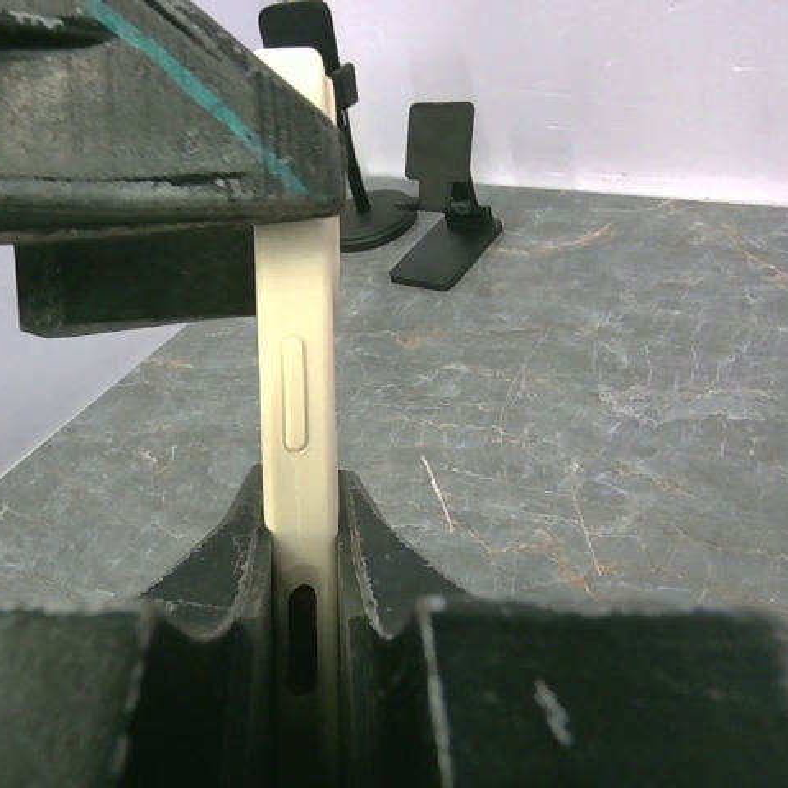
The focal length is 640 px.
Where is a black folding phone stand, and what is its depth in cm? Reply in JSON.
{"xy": [437, 263], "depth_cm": 62.3}
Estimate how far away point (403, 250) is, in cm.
67.7
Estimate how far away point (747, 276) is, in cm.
48.8
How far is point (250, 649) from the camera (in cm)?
7.2
